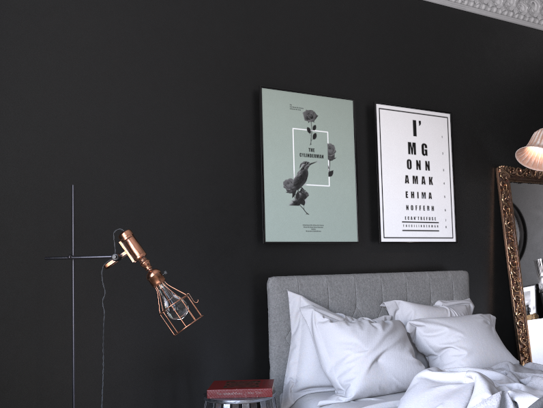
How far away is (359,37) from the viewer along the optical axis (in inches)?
184

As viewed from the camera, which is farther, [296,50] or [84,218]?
[296,50]

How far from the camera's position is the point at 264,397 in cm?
315

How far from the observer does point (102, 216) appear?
143 inches

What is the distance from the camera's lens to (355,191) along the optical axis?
444 cm

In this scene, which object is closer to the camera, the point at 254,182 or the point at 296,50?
the point at 254,182

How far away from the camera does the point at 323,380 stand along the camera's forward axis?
3.68 m

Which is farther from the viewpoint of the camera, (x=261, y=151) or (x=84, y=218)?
(x=261, y=151)

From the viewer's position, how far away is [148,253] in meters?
3.73

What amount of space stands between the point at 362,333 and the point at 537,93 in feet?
10.7

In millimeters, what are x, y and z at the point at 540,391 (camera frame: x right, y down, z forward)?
(1331, 924, 2914)

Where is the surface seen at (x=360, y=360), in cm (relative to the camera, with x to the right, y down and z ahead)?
(52, 91, 348)

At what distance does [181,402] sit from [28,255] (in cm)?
127

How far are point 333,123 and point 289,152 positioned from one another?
0.44 meters

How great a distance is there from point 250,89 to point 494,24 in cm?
258

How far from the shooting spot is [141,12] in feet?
12.8

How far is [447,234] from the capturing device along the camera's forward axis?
481 cm

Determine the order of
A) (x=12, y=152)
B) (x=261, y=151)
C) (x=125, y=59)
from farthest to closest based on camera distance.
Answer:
(x=261, y=151), (x=125, y=59), (x=12, y=152)

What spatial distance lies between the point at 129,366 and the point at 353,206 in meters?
1.91

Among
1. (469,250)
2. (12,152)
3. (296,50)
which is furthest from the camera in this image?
(469,250)

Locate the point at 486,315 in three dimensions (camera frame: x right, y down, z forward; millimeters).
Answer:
(1541, 798, 4270)

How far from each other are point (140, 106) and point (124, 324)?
4.40 feet

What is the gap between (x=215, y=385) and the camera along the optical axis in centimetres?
329
